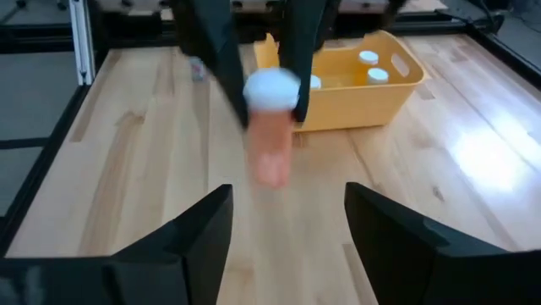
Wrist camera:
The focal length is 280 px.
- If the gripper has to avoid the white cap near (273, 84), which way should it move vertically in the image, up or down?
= down
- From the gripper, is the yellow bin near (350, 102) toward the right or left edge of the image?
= right
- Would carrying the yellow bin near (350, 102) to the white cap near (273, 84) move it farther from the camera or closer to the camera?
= closer
